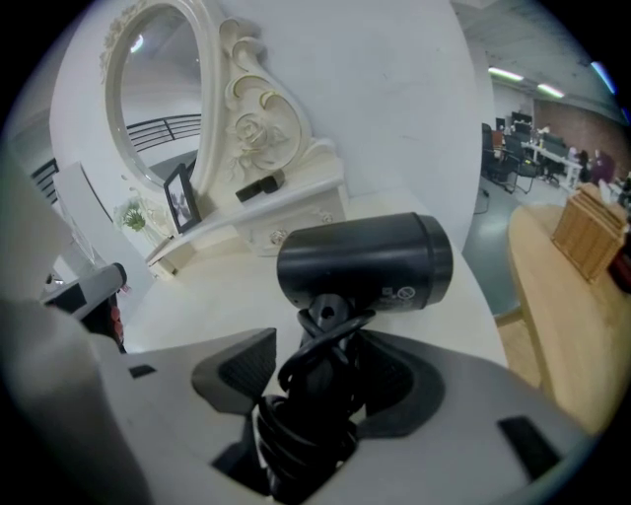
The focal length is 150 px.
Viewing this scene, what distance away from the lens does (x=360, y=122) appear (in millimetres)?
201

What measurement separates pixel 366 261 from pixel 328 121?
26.0 centimetres

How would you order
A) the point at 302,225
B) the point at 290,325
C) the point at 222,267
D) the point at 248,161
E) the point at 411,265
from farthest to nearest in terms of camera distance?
the point at 222,267
the point at 248,161
the point at 302,225
the point at 290,325
the point at 411,265

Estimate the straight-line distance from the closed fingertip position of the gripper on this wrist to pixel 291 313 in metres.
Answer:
0.06

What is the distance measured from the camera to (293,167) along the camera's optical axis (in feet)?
0.79

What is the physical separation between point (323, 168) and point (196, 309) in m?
0.33

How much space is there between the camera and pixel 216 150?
0.23 m

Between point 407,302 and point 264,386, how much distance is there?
4.70 inches

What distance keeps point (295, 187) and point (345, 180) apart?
0.15 m

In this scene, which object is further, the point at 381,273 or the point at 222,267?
the point at 222,267

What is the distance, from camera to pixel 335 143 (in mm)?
229

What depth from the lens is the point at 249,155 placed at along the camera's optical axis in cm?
23.5

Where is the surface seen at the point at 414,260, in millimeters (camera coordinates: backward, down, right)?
(-84, 5, 62)

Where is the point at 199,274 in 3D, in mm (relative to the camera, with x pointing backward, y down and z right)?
(-313, 52, -292)

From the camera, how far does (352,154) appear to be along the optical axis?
0.782 feet

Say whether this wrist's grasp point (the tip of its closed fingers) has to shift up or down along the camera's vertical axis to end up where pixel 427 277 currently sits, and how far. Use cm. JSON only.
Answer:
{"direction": "up", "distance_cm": 3.7}

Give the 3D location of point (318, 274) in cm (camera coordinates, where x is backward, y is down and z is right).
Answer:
(-10.1, 1.4, 0.1)

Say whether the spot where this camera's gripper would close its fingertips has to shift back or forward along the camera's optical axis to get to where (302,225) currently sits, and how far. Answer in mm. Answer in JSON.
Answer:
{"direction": "forward", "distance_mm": 77}

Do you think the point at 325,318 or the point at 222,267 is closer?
the point at 325,318

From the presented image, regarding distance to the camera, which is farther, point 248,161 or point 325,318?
point 248,161

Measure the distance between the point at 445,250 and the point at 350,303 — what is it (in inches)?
2.89

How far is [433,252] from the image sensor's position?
0.08m

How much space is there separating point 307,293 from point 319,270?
22 millimetres

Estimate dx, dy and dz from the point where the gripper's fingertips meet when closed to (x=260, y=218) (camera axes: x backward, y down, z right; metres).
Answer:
(-0.078, -0.099, -0.066)

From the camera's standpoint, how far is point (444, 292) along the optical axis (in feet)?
0.28

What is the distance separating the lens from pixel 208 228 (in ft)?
0.72

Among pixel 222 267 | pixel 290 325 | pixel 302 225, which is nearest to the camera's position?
pixel 290 325
